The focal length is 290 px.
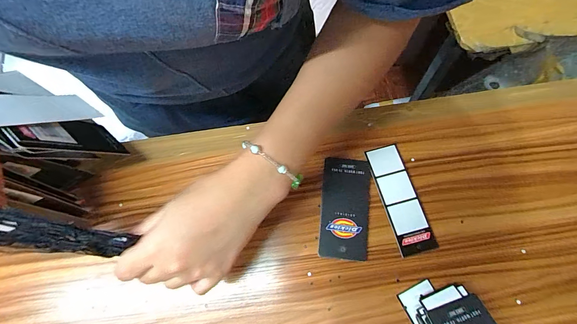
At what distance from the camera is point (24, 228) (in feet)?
0.632

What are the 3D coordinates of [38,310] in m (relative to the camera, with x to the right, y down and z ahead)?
(-0.266, 0.159, 0.308)

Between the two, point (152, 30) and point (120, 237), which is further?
point (120, 237)

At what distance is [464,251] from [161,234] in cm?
29.0

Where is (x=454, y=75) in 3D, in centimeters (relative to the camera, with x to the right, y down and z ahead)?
(29.5, -15.4, 51.4)

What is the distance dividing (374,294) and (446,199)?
129 millimetres

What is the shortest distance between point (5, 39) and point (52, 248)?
134 millimetres

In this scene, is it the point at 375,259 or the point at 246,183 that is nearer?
the point at 246,183

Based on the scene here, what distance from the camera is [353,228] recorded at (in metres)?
0.306

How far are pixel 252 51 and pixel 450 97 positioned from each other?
0.247 meters

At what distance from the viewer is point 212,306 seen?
0.297 m

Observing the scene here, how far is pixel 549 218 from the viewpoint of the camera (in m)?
0.310

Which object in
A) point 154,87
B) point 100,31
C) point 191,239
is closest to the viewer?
point 100,31

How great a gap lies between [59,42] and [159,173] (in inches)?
7.52

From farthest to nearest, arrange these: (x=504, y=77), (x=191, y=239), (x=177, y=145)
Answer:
(x=504, y=77) > (x=177, y=145) > (x=191, y=239)

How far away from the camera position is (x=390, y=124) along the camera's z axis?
34.6 cm

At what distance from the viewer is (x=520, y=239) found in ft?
0.984

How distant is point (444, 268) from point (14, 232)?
0.361 m

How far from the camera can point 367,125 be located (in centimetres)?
34.5

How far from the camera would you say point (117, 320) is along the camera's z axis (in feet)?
0.977

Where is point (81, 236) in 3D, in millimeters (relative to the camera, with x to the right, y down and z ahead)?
(-149, 53, 208)

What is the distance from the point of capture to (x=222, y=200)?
21.6 cm
